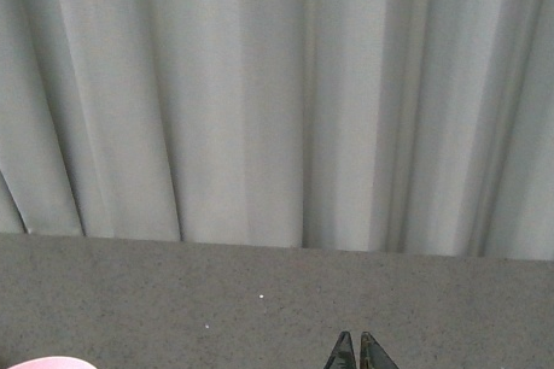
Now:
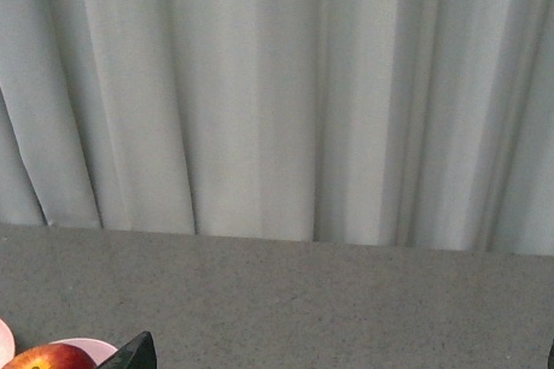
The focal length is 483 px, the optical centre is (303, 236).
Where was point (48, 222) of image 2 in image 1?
[28, 230]
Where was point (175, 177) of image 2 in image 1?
[159, 183]
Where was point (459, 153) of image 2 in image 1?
[450, 157]
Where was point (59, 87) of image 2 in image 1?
[36, 91]
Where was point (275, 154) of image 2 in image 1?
[262, 159]
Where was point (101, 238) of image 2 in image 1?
[83, 246]
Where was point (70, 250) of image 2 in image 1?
[51, 259]
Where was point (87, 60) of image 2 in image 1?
[64, 63]
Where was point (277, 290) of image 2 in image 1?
[264, 299]
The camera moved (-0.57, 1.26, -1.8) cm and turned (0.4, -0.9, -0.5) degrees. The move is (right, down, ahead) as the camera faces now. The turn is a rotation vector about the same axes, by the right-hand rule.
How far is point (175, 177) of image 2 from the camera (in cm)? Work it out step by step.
In image 1: (159, 183)
Lens distortion: small
Without the rotation = (159, 183) rotated by (-0.4, 0.9, 0.5) degrees = (168, 185)
Disparity in y = 185 − 177 = 8 px, too small to triangulate
Depth ≈ 66.4 cm
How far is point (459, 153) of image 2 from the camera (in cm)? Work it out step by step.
In image 1: (450, 157)
Lens distortion: small
Without the rotation = (450, 157) rotated by (-0.4, 0.9, 0.5) degrees = (459, 161)
Disparity in y = 161 − 153 = 8 px, too small to triangulate
Depth ≈ 63.8 cm
